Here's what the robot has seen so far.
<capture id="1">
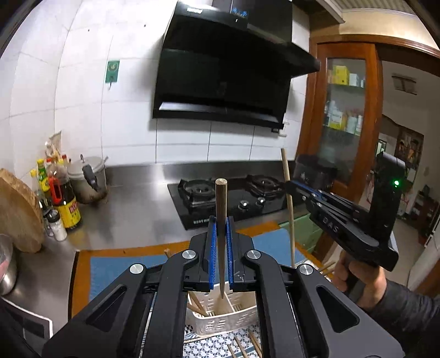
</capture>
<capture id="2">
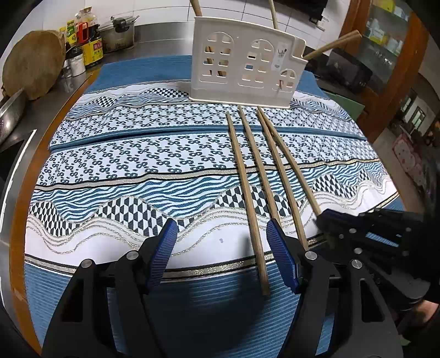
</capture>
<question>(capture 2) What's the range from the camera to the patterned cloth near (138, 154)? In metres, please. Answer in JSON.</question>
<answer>{"answer_m": 0.182}</answer>
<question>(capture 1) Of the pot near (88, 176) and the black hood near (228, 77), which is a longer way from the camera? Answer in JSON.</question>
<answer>{"answer": "black hood"}</answer>
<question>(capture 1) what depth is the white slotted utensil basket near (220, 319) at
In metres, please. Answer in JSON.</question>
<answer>{"answer_m": 0.206}</answer>
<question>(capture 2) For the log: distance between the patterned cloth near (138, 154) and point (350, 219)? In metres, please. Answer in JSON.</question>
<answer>{"answer_m": 0.244}</answer>
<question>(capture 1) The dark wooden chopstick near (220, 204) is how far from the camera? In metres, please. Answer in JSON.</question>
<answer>{"answer_m": 0.106}</answer>
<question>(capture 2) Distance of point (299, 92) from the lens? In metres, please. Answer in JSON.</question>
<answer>{"answer_m": 0.369}</answer>
